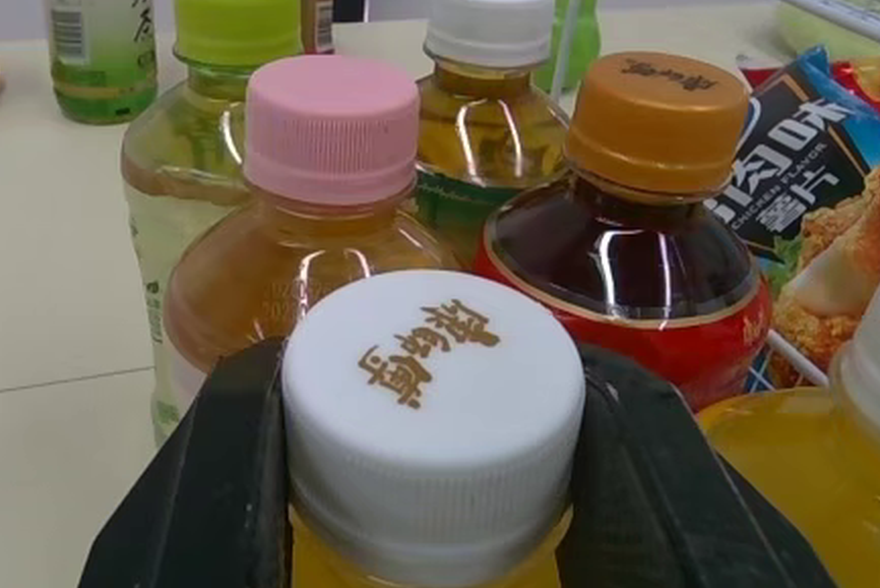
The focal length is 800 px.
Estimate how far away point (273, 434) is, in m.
0.076
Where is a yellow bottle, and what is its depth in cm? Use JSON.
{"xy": [876, 464], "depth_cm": 9.4}
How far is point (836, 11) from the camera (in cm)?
20.3
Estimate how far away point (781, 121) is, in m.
0.278
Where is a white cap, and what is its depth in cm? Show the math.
Position in the image: (429, 477)
Endpoints: (287, 430), (578, 430)
Size in pixels = 578 − 287 = 291 px
Real size ≈ 2.8 cm
Depth = focal length × real size / size in pixels = 800 × 2.8 / 291 = 7.7 cm
